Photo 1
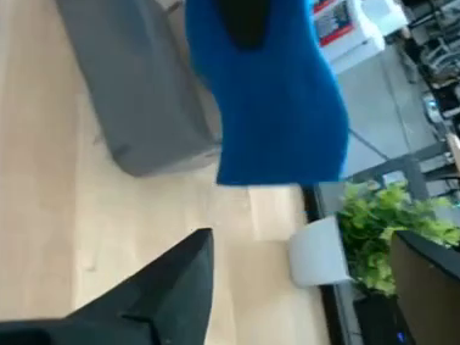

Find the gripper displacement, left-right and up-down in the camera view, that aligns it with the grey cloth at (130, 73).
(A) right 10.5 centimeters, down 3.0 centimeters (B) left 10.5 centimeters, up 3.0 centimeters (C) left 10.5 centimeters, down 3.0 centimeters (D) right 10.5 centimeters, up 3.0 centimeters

(B)

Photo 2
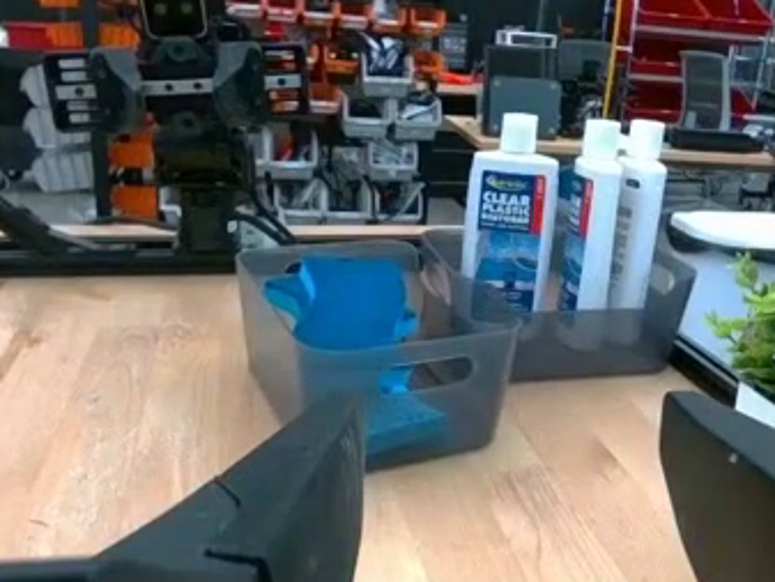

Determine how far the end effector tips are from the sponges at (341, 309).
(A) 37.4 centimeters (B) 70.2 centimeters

(A)

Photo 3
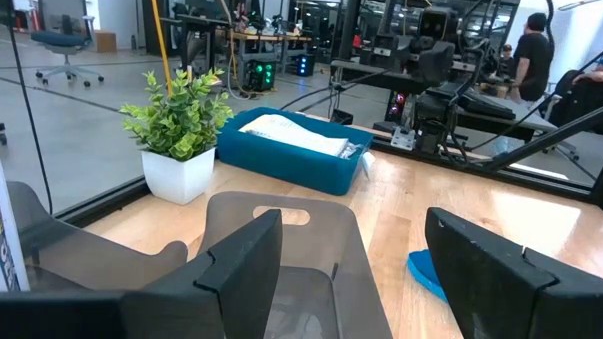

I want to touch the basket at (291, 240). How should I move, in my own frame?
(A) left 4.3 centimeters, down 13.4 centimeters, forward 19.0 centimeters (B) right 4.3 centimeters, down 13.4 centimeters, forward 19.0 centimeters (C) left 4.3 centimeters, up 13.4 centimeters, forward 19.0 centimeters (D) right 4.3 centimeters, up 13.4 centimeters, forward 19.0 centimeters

(A)

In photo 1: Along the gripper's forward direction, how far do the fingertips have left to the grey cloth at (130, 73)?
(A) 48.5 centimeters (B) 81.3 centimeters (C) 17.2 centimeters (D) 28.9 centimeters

(C)

